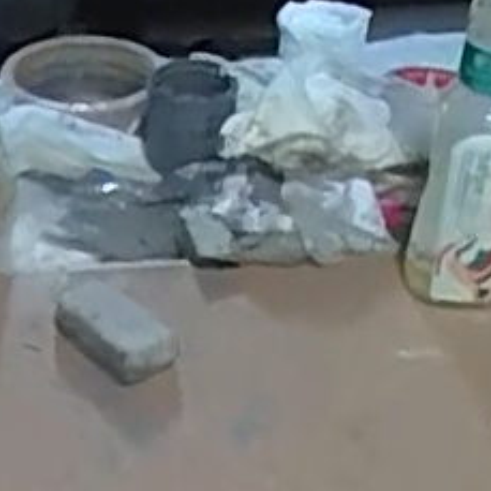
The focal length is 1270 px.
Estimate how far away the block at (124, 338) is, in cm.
75.3
